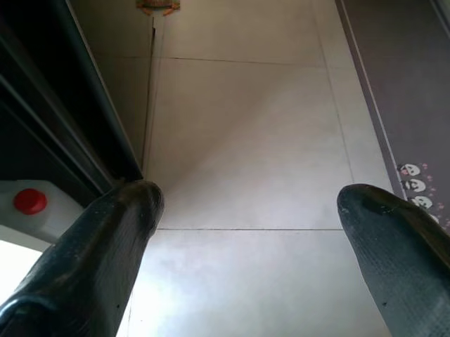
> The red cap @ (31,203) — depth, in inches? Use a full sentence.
In this image, the depth of the red cap @ (31,203) is roughly 17.3 in.
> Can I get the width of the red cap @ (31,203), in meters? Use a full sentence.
The red cap @ (31,203) is roughly 0.048 m across.
